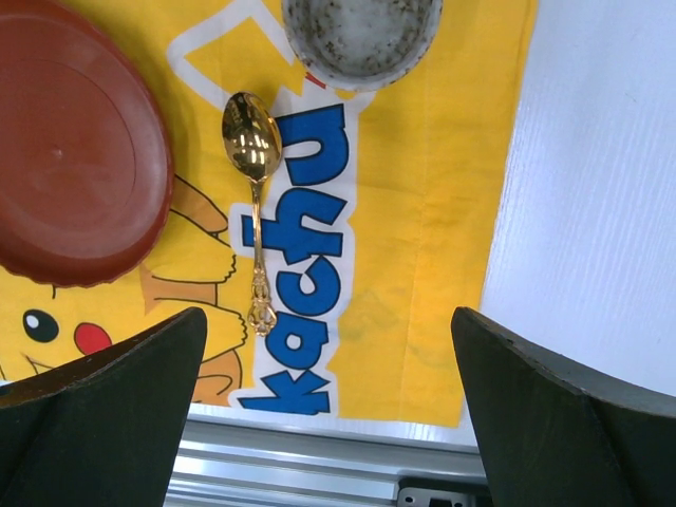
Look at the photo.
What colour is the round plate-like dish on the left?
The dish is reddish brown.
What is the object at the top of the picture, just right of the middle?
It is a round bowl with a speckled inside.
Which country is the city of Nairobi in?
Kenya
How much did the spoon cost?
Can't tell from the photo.
Please compute the straight-line distance between the spot at (330, 177) and the shiny gold metal spoon at pixel (252, 142). In centimeters, please. Just the number.
5.0
